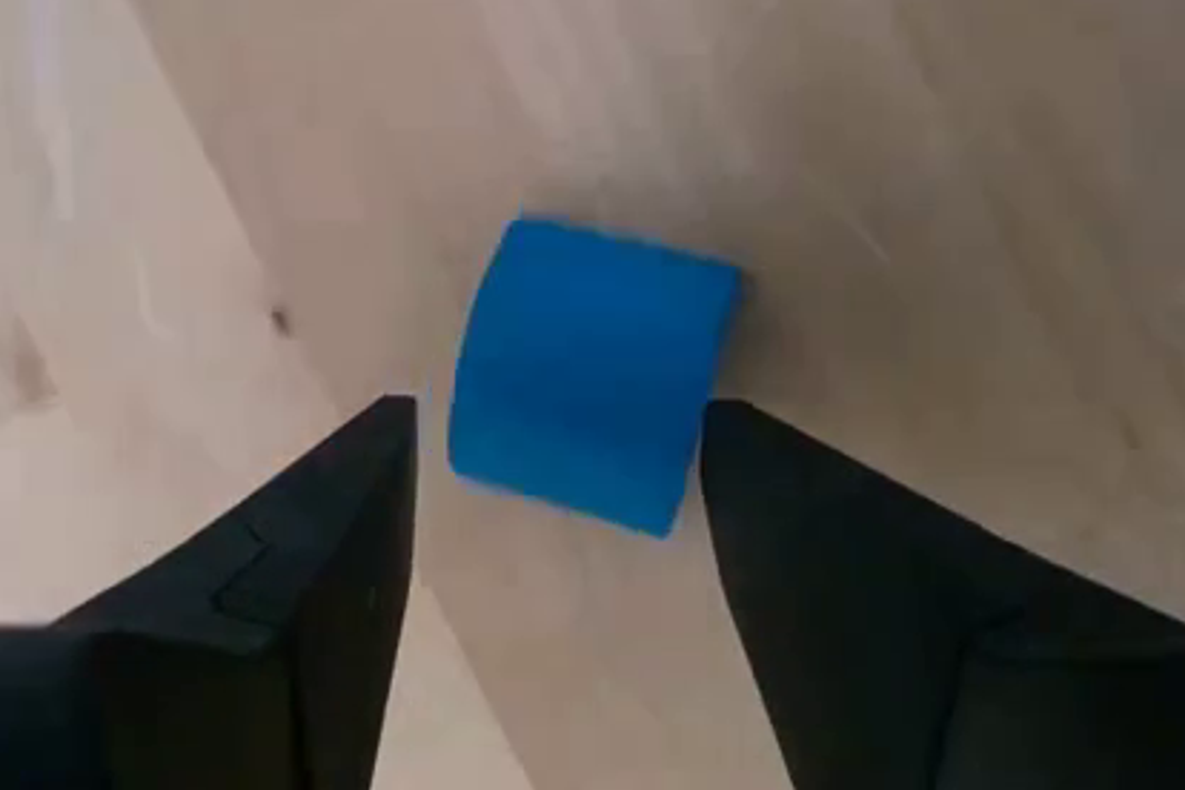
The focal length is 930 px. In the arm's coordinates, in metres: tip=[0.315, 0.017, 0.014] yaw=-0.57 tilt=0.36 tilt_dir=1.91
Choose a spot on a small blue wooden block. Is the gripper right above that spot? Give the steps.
Small blue wooden block: pixel (596, 370)
Spot straight below the gripper: (571, 447)
Gap right in the image: about 0.003 m
Gap up in the image: about 0.009 m
Image right, in the arm's axes = (cos(yaw), sin(yaw)) = (cos(-0.57), sin(-0.57)) = (0.842, -0.540)
Image up, in the arm's axes = (-sin(yaw), cos(yaw)) = (0.540, 0.842)
Move = gap right * image right + gap up * image up = 0.003 * (0.842, -0.540) + 0.009 * (0.540, 0.842) = (0.007, 0.006) m
Goal = tip + move = (0.315, 0.017) + (0.007, 0.006) = (0.322, 0.023) m
Length of the move = sqrt(0.007^2 + 0.006^2) = 0.009 m
Lined up (within 0.02 m)? 0.009 < 0.02, so yes
